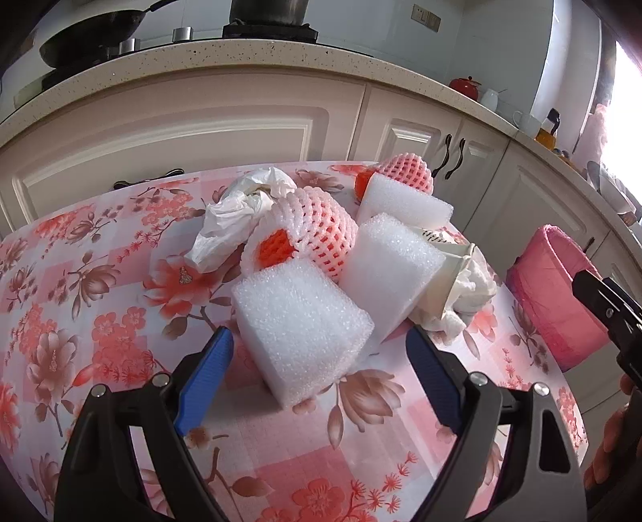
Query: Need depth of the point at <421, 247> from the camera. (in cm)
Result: 11.8 cm
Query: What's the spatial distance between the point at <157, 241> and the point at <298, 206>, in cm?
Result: 16.8 cm
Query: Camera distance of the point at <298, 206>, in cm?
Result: 15.6 cm
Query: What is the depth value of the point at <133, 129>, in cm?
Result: 24.2 cm
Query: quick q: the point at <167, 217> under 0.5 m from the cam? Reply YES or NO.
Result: YES
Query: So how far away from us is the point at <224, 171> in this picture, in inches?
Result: 13.1 in
